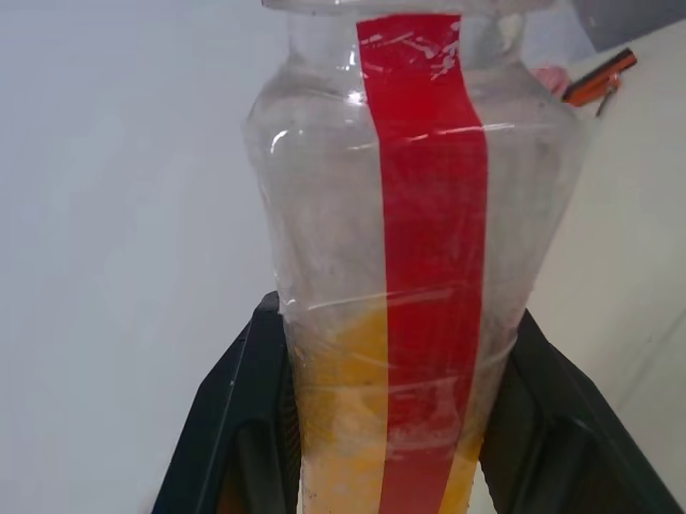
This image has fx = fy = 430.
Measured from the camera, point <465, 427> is 7cm away.
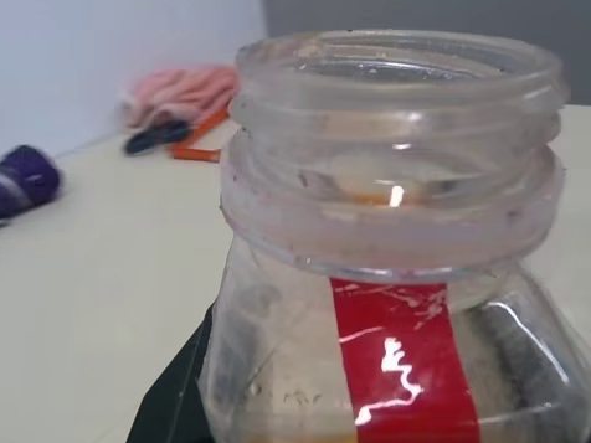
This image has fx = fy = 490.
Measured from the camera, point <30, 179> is 45cm away.
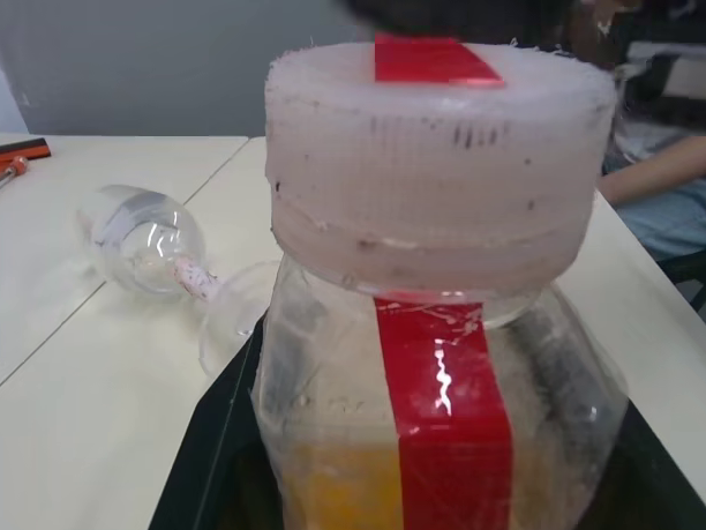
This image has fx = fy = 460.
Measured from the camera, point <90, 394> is 24cm away.
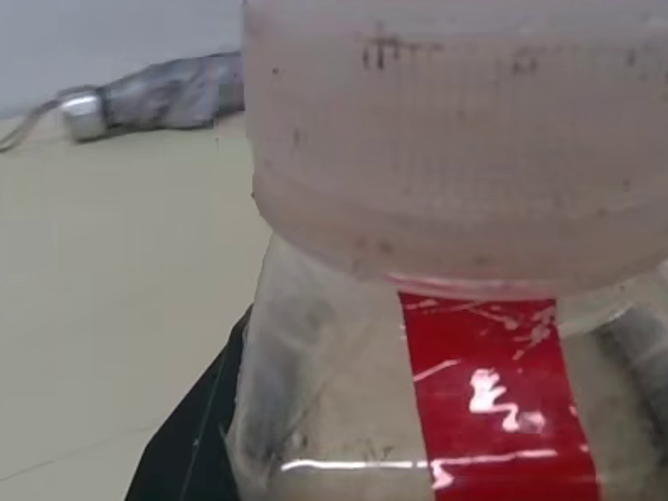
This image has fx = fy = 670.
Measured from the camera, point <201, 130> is 46cm away.
